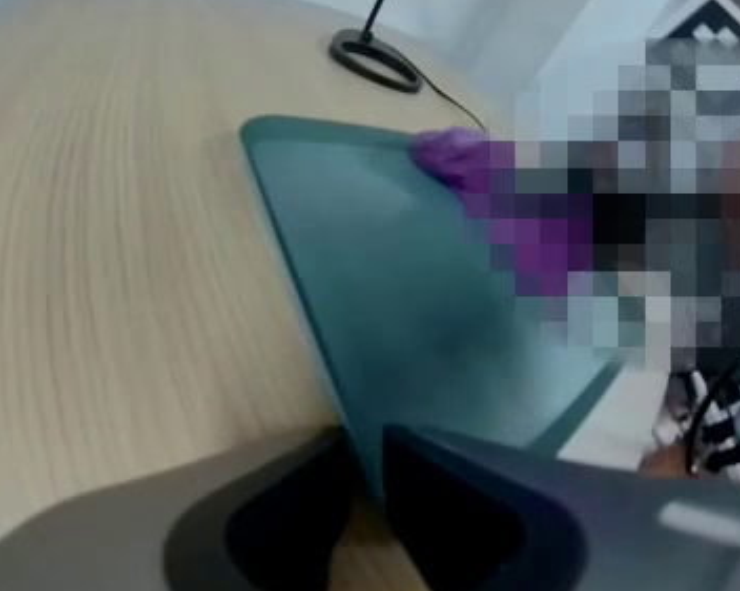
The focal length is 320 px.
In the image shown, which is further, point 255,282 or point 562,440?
point 562,440

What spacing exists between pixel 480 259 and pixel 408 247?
2.18 inches

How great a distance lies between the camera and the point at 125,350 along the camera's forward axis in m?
0.089

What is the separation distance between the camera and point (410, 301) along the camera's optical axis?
16.2cm

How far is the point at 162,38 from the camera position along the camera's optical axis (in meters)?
0.214

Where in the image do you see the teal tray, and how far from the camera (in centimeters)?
(396, 268), 17.0 centimeters

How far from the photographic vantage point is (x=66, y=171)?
0.107m

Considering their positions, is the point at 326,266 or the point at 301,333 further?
the point at 326,266

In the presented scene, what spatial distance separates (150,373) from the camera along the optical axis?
90 mm

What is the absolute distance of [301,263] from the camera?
144 millimetres

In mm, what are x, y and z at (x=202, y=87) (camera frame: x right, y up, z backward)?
(-125, 160, -193)

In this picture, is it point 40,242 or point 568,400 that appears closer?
point 40,242

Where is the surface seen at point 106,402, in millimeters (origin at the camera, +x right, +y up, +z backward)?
(-82, -36, -78)

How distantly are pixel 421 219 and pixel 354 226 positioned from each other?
0.174 ft

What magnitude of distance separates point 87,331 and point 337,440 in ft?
0.311

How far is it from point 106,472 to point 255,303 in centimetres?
8.0

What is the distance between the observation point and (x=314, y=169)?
0.619 feet

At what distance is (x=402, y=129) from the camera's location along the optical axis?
0.964 ft
